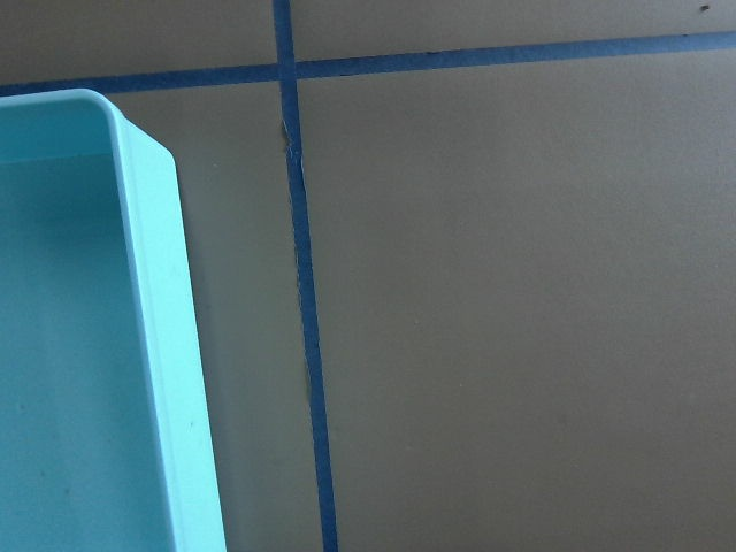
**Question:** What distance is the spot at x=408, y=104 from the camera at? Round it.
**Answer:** 13 in.

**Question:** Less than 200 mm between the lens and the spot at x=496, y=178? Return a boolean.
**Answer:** False

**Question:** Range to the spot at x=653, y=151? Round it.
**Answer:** 13 in.

